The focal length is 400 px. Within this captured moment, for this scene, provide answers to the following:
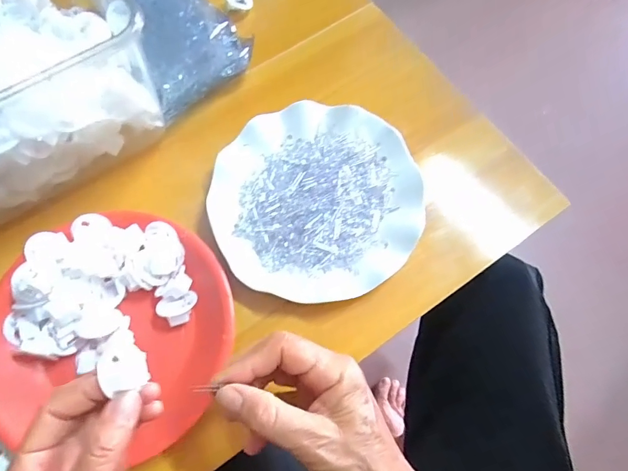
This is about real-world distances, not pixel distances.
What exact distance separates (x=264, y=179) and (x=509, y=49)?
4.406 feet

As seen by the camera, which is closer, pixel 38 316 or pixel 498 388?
pixel 38 316

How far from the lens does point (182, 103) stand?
38.8 cm

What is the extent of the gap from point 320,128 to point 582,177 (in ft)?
3.641

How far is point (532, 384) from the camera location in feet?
1.395

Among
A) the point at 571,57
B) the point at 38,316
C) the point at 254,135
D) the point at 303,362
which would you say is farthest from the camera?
the point at 571,57

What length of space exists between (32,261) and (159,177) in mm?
153

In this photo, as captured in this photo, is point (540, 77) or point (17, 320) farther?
point (540, 77)

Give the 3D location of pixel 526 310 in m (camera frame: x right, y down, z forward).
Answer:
(0.231, 0.081, 0.447)

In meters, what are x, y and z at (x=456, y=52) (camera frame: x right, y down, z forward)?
(0.545, -0.707, 1.571)

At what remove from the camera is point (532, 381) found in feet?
1.397

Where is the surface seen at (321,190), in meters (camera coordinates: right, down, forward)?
(0.006, -0.039, 0.347)

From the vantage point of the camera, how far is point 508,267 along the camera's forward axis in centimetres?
45.8

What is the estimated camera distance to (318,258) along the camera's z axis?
13.29 inches

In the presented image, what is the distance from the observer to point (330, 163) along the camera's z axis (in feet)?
1.179

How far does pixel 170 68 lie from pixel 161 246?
0.182m

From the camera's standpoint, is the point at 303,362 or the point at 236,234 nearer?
the point at 303,362

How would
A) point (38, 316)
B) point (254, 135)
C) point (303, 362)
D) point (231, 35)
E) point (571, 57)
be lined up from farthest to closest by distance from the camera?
point (571, 57), point (231, 35), point (254, 135), point (38, 316), point (303, 362)

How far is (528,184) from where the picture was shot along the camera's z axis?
1.280 ft

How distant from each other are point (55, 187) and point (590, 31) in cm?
128.8

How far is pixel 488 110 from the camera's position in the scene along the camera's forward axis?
1508 millimetres

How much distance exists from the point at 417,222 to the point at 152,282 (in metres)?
0.230

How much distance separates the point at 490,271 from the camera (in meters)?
0.463
